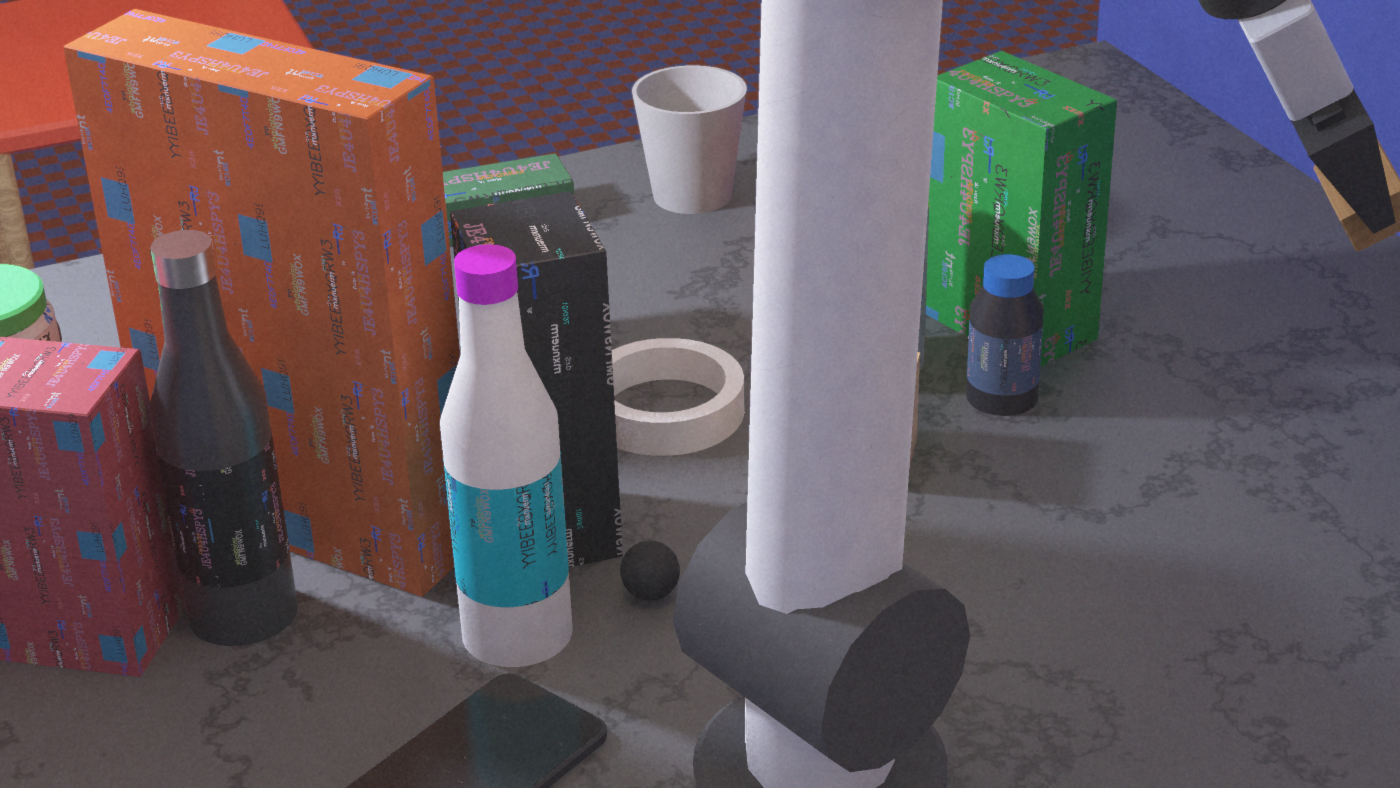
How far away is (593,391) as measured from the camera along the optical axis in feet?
3.990

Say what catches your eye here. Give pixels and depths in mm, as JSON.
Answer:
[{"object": "bottle", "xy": [217, 458], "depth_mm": 1156}, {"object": "ball", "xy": [650, 570], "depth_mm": 1225}]

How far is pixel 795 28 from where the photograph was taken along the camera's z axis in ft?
2.839

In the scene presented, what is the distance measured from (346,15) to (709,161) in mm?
2666

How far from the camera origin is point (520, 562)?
1.164 meters

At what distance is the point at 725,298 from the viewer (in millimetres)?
1525

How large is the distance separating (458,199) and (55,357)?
1.531 ft

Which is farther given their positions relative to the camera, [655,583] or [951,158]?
[951,158]

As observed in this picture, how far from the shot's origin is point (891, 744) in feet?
3.372

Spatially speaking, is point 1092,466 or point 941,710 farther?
point 1092,466

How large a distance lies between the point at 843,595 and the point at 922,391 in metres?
0.445

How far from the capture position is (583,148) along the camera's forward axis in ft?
11.951

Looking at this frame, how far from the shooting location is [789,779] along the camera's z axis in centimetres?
105.0

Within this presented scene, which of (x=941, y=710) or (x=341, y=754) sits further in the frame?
(x=341, y=754)

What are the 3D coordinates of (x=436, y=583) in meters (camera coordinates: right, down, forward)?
(-0.147, 0.106, 1.262)

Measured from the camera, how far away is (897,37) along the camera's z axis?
86.1cm

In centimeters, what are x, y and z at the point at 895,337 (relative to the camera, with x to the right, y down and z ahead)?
(8.1, -2.3, 93.4)

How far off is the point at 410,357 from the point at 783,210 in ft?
1.102
